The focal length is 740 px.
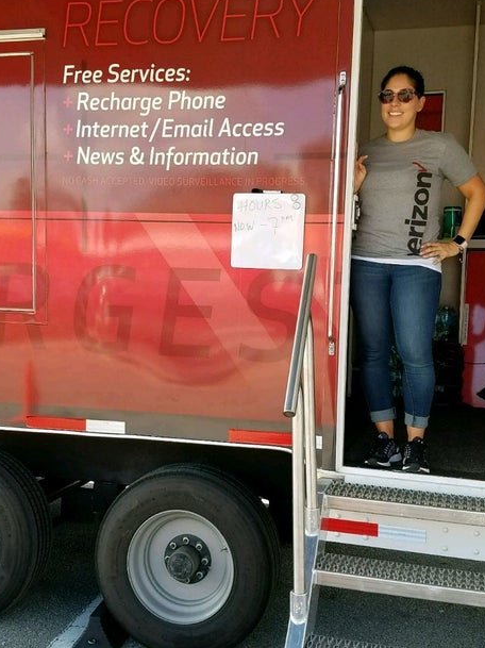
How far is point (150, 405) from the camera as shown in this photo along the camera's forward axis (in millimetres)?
2812

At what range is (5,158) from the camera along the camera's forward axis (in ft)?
9.54

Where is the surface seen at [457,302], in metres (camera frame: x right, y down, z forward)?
(1.56, -0.15, 5.34)

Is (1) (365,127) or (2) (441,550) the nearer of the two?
(2) (441,550)

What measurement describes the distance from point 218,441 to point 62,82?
148cm

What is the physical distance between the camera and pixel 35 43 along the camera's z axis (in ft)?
9.32

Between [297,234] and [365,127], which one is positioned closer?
[297,234]

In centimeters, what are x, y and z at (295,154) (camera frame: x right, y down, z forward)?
(19, -60, 262)

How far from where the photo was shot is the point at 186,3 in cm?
270

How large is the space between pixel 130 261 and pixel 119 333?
28cm

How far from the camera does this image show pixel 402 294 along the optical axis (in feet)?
9.86

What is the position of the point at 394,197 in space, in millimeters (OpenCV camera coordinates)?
(618, -516, 3009)

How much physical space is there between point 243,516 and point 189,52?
1729mm

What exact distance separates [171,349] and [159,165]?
0.69 m

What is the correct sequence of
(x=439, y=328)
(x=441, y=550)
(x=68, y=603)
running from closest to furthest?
(x=441, y=550)
(x=68, y=603)
(x=439, y=328)

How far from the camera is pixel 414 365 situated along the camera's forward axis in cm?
301

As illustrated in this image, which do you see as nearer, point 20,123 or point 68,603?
point 20,123

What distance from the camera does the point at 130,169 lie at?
2771 millimetres

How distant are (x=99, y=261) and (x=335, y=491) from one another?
1.23m

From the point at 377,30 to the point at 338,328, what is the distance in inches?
144

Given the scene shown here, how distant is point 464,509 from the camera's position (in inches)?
97.7

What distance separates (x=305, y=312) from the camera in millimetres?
2287

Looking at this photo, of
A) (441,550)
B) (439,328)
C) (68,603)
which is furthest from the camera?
(439,328)
